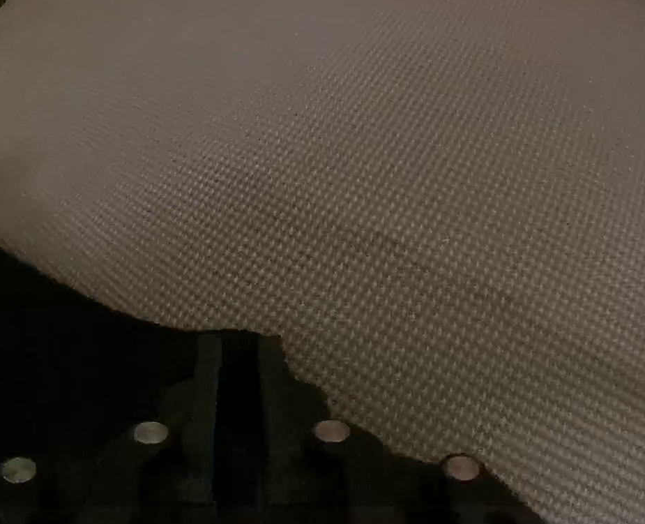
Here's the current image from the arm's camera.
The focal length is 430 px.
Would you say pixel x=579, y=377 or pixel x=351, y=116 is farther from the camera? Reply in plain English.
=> Probably pixel x=351, y=116.
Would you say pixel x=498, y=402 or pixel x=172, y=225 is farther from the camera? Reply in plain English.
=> Probably pixel x=172, y=225.
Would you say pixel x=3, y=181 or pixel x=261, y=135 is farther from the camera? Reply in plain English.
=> Probably pixel x=3, y=181.
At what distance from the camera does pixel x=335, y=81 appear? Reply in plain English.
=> 15.2 centimetres or so.
